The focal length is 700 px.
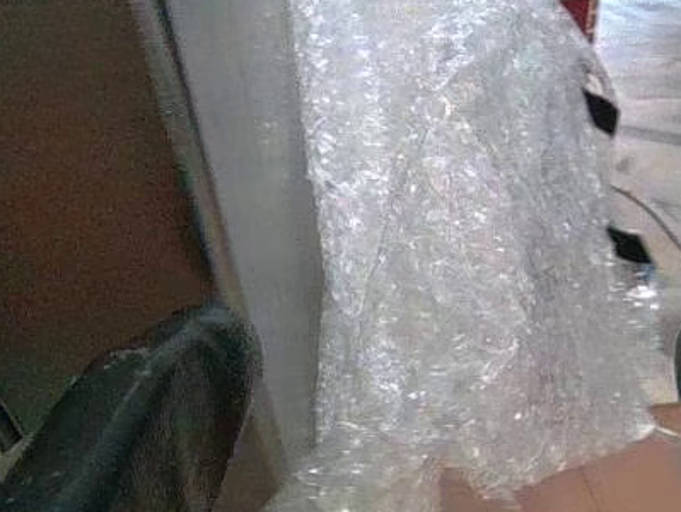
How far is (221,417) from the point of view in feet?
0.292

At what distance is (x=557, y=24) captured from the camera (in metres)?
0.275

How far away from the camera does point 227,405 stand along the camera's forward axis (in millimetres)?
91

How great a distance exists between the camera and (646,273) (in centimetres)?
28.5

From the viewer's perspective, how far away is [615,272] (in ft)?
0.793

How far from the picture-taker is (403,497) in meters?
0.145

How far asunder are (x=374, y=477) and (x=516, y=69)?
150 mm

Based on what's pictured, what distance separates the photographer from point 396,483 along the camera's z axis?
5.62 inches

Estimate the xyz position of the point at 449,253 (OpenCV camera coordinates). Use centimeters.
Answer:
(2.5, -0.1, 15.9)

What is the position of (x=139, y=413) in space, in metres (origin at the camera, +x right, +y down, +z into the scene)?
(-0.020, 0.016, 0.070)

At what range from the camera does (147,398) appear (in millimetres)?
72

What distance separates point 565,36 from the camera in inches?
10.93

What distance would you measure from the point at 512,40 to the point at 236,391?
0.625ft

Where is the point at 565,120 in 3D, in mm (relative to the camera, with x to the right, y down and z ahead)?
(81, -49, 244)
